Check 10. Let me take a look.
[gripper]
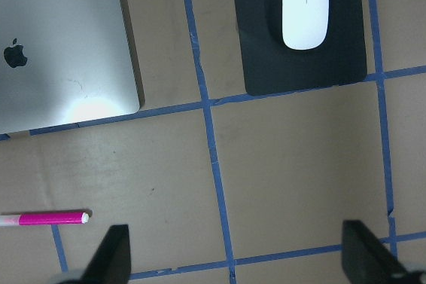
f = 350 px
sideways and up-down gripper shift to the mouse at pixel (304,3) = 10.8 cm right and 15.2 cm up
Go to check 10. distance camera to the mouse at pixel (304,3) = 43.7 cm
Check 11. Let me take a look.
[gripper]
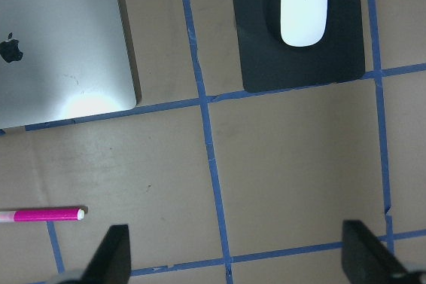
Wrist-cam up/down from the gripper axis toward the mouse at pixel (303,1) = Up
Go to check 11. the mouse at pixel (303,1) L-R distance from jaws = 10.6 cm right
